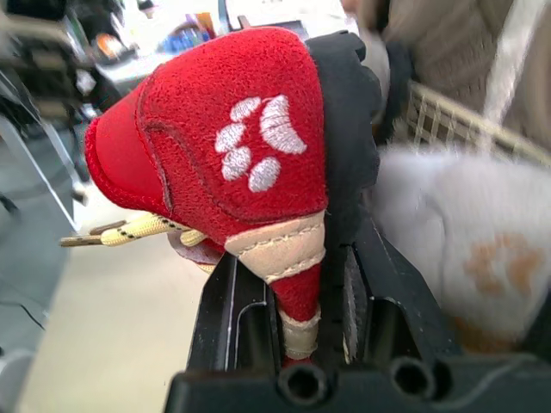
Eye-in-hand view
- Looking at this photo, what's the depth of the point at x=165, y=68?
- 62 mm.
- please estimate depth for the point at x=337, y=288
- 75 mm.
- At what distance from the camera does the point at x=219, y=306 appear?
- 64 mm.
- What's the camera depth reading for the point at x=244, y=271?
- 70 mm.
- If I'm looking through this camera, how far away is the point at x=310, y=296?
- 68 mm.
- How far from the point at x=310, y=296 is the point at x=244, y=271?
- 14 mm.
